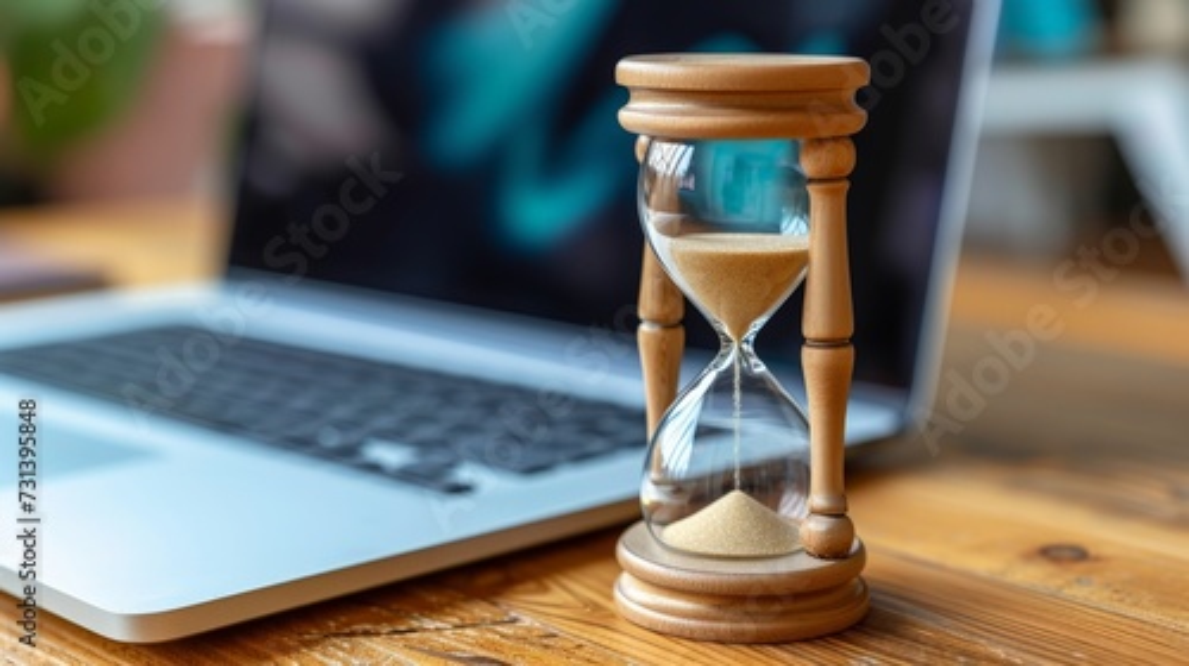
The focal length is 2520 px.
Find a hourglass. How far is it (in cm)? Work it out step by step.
Position in the image: (735, 417)
Edges: (745, 55), (745, 641)
Span in the image = 641 − 55 = 586 px
Actual span ≈ 16.2 cm
Distance from the camera = focal length × actual span ÷ span in the image = 2520 × 16.2 ÷ 586 = 69.7 cm
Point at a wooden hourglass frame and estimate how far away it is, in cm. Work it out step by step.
Position in the image: (826, 346)
Edges: (755, 55), (755, 641)
Span in the image = 641 − 55 = 586 px
Actual span ≈ 16.1 cm
Distance from the camera = focal length × actual span ÷ span in the image = 2520 × 16.1 ÷ 586 = 69.2 cm
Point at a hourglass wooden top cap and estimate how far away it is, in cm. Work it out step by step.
Position in the image: (740, 96)
Edges: (617, 82), (862, 86)
Span in the image = √((862 − 617)² + (86 − 82)²) = 245 px
Actual span ≈ 6.6 cm
Distance from the camera = focal length × actual span ÷ span in the image = 2520 × 6.6 ÷ 245 = 67.9 cm
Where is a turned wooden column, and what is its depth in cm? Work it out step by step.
Position in the image: (826, 343)
Edges: (826, 139), (826, 553)
Span in the image = 553 − 139 = 414 px
Actual span ≈ 11.3 cm
Distance from the camera = focal length × actual span ÷ span in the image = 2520 × 11.3 ÷ 414 = 68.8 cm
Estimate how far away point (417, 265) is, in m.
1.06
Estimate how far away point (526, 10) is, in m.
1.02
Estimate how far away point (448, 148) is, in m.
1.05
